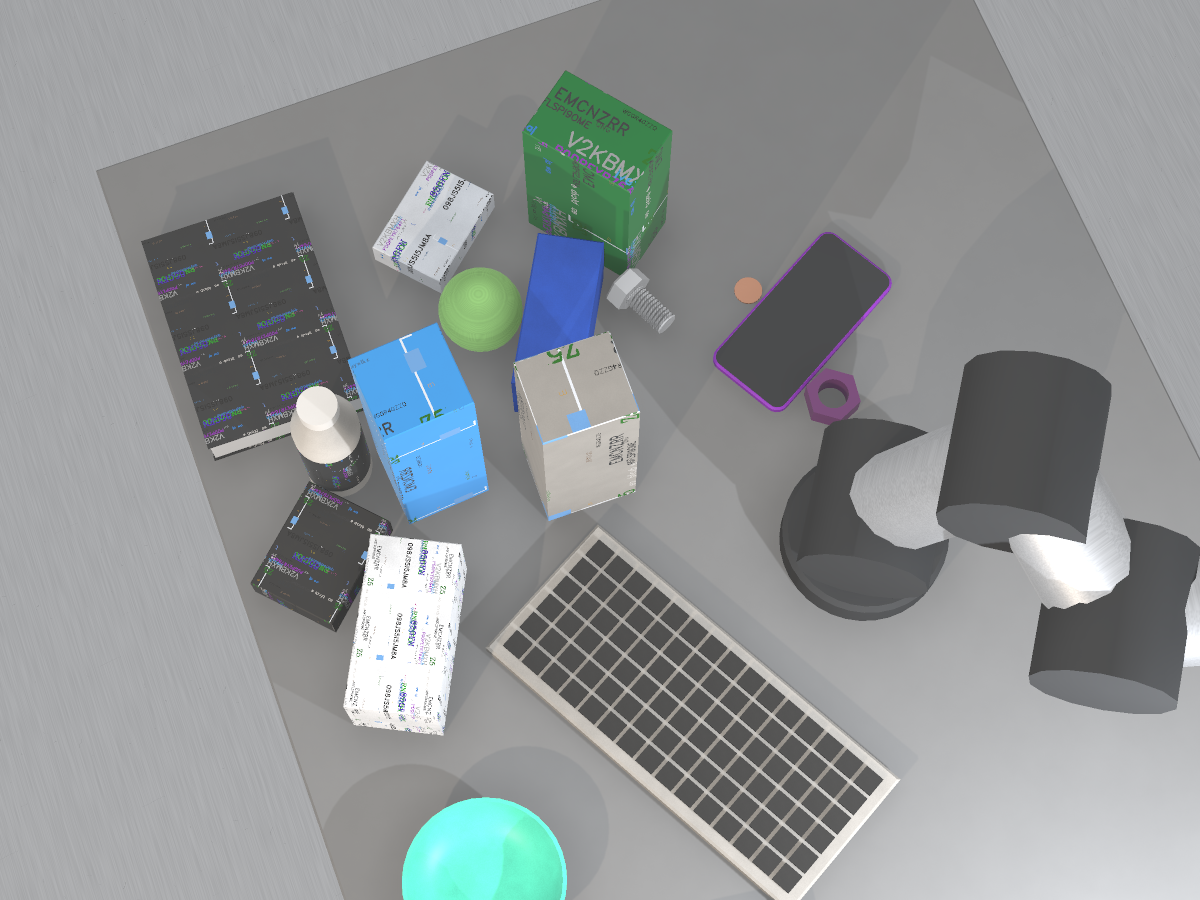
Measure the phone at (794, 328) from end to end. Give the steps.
Physical size ≈ 15.1 cm
Endpoints: (742, 388), (861, 254)
Size in the image = √((861 - 742)² + (388 - 254)²) = 179 px
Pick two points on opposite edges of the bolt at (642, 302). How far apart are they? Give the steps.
Physical size ≈ 5.6 cm
Endpoints: (617, 278), (667, 327)
Size in the image = √((667 - 617)² + (327 - 278)²) = 70 px
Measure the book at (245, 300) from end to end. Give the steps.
Physical size ≈ 19.0 cm
Endpoints: (218, 216), (289, 434)
Size in the image = √((289 - 218)² + (434 - 216)²) = 229 px
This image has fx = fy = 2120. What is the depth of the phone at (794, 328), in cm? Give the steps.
Distance = focal length · physical size / size in the image = 2120 · 15.1 / 179 = 178.8 cm
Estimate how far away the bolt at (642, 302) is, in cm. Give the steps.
Distance = focal length · physical size / size in the image = 2120 · 5.6 / 70 = 169.6 cm
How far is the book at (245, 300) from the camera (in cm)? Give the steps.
Distance = focal length · physical size / size in the image = 2120 · 19.0 / 229 = 175.9 cm
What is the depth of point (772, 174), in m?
1.750
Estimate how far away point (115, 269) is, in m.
2.497
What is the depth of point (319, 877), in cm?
228.1
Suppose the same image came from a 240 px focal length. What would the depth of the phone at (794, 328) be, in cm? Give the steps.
Distance = focal length · physical size / size in the image = 240 · 15.1 / 179 = 20.2 cm
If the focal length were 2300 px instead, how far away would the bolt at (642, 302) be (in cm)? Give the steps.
Distance = focal length · physical size / size in the image = 2300 · 5.6 / 70 = 184.0 cm
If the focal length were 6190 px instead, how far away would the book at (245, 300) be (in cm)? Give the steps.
Distance = focal length · physical size / size in the image = 6190 · 19.0 / 229 = 513.6 cm
